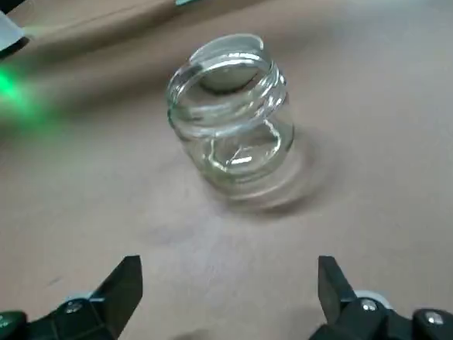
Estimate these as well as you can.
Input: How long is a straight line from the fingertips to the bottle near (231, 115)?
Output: 84 mm
